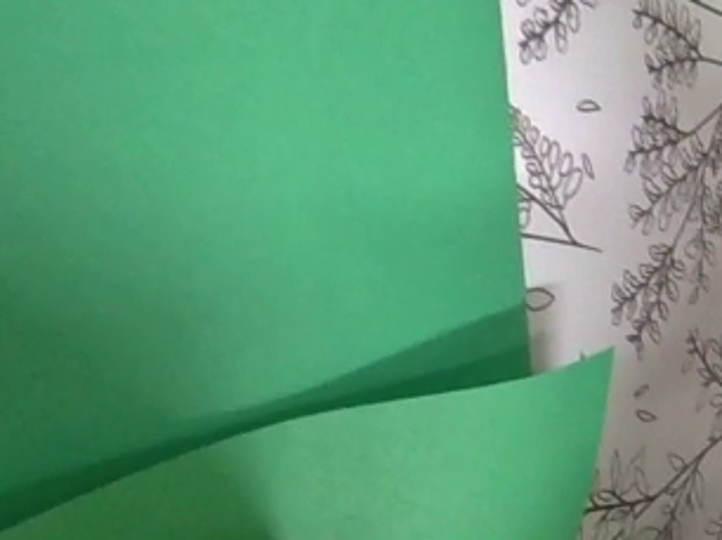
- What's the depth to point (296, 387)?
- 97mm
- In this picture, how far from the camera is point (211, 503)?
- 88mm
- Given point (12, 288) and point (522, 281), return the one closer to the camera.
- point (12, 288)
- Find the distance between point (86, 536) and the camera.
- 79mm
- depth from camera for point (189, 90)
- 86mm
